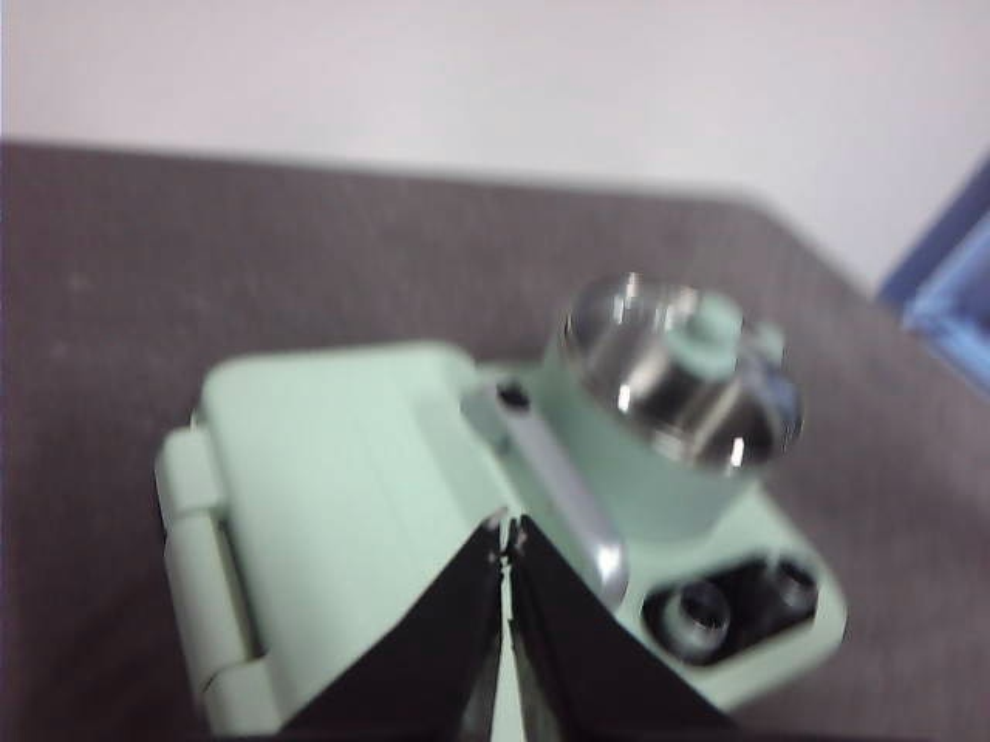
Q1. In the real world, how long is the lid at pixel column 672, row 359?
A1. about 6.0in

